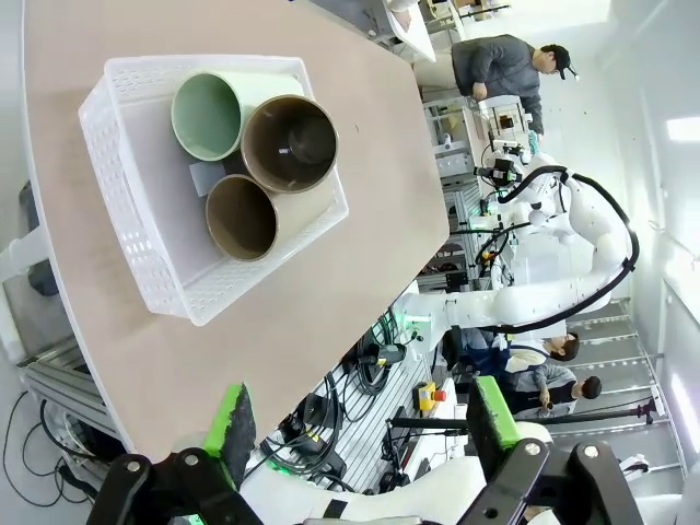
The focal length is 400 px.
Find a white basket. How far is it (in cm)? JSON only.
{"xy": [164, 259], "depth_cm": 25.8}
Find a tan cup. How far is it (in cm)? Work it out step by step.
Position in the image: (252, 219)
Endpoints: (206, 215), (311, 222)
Size in pixels = sqrt((311 - 206)^2 + (222 - 215)^2) = 105 px
True size: about 11.2 cm
Depth = focal length * true size / size in pixels = 400 * 11.2 / 105 = 42.7 cm
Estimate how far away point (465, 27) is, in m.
4.014
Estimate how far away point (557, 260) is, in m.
2.538
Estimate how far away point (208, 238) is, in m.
0.385
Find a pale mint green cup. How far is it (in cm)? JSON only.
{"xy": [214, 103], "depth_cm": 36.2}
